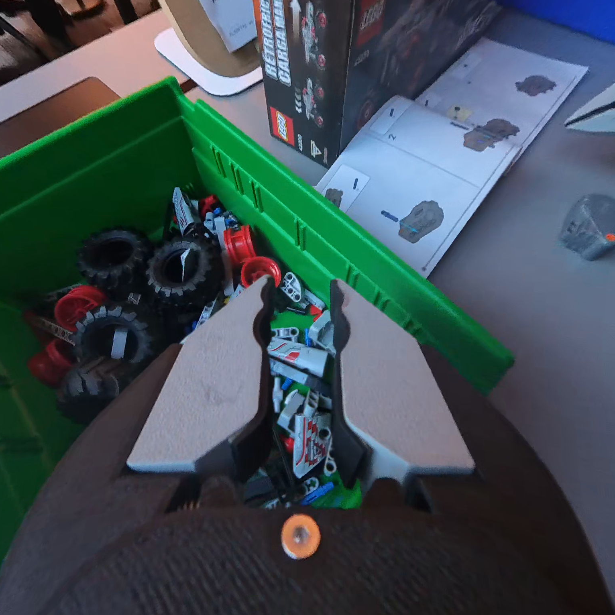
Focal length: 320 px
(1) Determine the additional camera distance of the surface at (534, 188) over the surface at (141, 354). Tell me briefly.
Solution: Something like 9.9 cm.
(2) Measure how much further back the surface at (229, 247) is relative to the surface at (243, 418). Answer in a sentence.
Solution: The surface at (229, 247) sits 17.6 cm further back.
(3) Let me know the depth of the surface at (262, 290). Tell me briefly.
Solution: 12.0 cm.
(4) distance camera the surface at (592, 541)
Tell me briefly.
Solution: About 19.9 cm.
